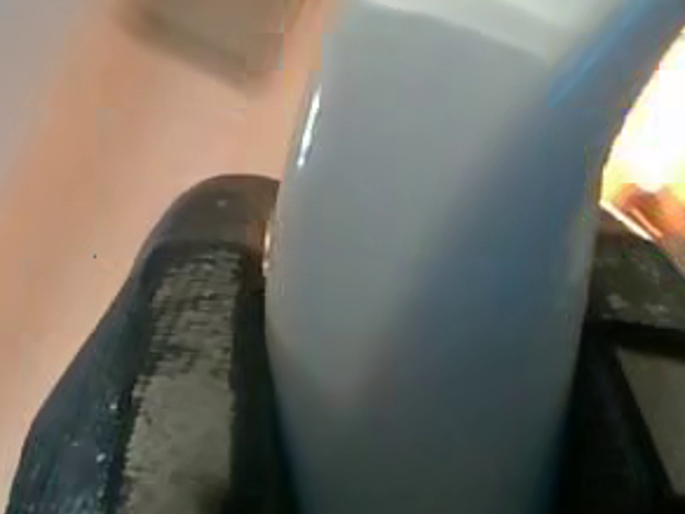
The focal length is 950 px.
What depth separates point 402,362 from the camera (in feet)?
0.19

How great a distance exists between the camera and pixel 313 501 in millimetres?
63

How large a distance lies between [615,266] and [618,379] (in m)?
0.01

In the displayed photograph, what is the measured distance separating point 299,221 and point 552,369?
18mm

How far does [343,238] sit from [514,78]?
0.01 metres

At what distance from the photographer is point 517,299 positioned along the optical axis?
0.06m

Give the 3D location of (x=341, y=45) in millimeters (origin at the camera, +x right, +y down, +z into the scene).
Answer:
(0, -14, 62)

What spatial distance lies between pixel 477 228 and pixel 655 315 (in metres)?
0.02

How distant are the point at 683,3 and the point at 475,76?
0.57 inches

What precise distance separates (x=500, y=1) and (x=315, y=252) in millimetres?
19

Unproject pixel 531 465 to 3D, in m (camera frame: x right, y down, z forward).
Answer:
(0.012, 0.013, 0.064)

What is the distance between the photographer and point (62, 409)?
61 millimetres

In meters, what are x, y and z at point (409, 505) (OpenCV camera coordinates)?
(0.004, 0.016, 0.063)

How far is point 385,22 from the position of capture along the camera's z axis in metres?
0.06

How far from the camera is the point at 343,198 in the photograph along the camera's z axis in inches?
2.35

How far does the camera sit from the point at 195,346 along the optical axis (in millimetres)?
61

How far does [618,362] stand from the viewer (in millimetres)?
64

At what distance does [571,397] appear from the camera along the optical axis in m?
0.07
